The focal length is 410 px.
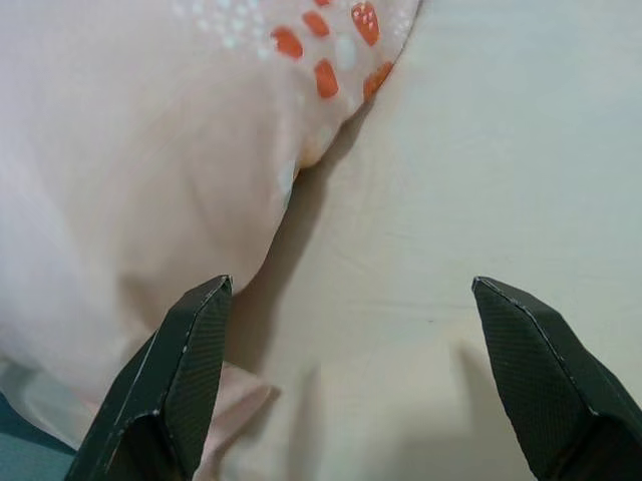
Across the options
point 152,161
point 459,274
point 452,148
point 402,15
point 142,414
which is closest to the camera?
point 142,414

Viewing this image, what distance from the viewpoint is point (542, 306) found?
88mm

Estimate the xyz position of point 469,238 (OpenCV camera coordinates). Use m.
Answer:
(0.077, 0.002, 0.211)

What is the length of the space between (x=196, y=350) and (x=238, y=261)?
109 millimetres

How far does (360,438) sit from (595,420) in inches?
4.90

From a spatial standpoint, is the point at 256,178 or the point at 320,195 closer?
the point at 256,178

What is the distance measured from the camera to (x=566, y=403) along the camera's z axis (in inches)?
2.84

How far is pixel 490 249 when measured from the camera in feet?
0.657

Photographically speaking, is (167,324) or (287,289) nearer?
(167,324)

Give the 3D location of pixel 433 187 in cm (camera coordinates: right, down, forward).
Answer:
(7.0, -2.9, 25.0)

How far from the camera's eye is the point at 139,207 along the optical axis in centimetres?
14.7

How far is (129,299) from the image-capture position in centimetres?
13.2

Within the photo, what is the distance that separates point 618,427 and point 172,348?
7.7 centimetres

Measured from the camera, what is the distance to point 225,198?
0.620 feet

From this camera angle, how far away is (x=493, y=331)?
0.100 meters

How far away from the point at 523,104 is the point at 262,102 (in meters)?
0.171

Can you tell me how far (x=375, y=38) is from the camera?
330 mm

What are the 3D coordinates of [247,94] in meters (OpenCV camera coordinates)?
(-0.035, -0.067, 0.194)

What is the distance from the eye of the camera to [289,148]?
0.771ft

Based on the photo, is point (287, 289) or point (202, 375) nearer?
point (202, 375)

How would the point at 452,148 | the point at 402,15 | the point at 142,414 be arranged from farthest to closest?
the point at 402,15
the point at 452,148
the point at 142,414

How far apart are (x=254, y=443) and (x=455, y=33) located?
0.372 m

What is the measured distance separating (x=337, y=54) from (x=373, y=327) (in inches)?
7.32
